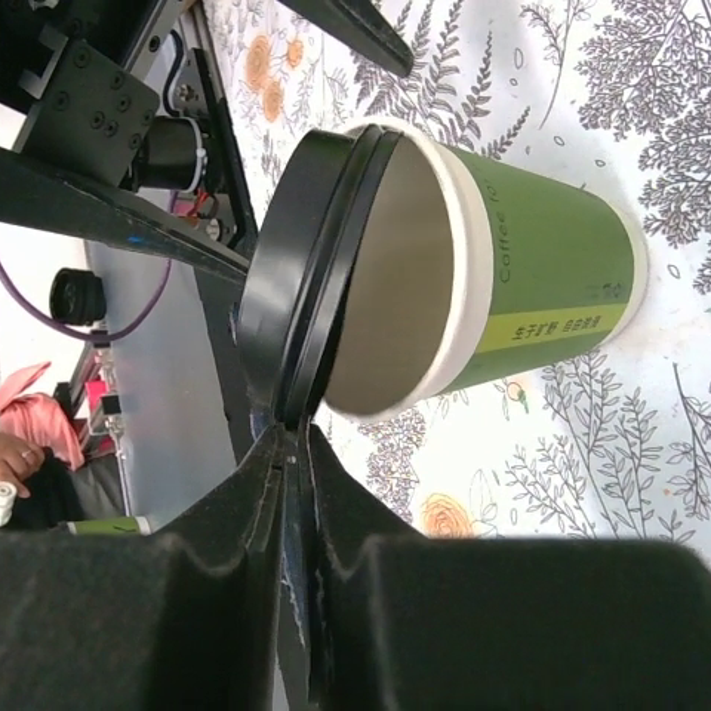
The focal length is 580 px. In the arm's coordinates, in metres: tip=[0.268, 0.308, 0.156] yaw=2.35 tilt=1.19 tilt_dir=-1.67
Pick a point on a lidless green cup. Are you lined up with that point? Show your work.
Lidless green cup: at (496, 270)
Spot straight below the gripper: (605, 397)
Offset right in the picture ≈ 0.029 m, after correcting for the viewing angle (in raw pixels, the point is left of the landing spot)
Offset up in the picture ≈ 0.042 m
Picture right, in the arm's axes = (cos(yaw), sin(yaw)) = (cos(2.35), sin(2.35)) = (-0.703, 0.711)
Picture up, in the arm's axes = (-sin(yaw), cos(yaw)) = (-0.711, -0.703)
Move = offset right · picture right + offset up · picture up = 0.029 · (-0.703, 0.711) + 0.042 · (-0.711, -0.703) = (-0.050, -0.009) m
Target = tip + move = (0.268, 0.308) + (-0.050, -0.009) = (0.218, 0.299) m
Distance to move = √((-0.050)² + (-0.009)²) = 0.051 m
Lined up (within 0.02 m)? 0.051 ≥ 0.02, so no
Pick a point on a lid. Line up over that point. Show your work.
Lid: at (319, 211)
Spot straight below the gripper: (605, 397)
Offset right in the picture ≈ 0.021 m, after correcting for the viewing angle (in raw pixels, the point is left of the landing spot)
Offset up in the picture ≈ 0.054 m
Picture right, in the arm's axes = (cos(yaw), sin(yaw)) = (cos(2.35), sin(2.35)) = (-0.703, 0.711)
Picture up, in the arm's axes = (-sin(yaw), cos(yaw)) = (-0.711, -0.703)
Move = offset right · picture right + offset up · picture up = 0.021 · (-0.703, 0.711) + 0.054 · (-0.711, -0.703) = (-0.053, -0.023) m
Target = tip + move = (0.268, 0.308) + (-0.053, -0.023) = (0.215, 0.285) m
Distance to move = √((-0.053)² + (-0.023)²) = 0.058 m
Already lined up (within 0.02 m)? 0.058 ≥ 0.02, so no
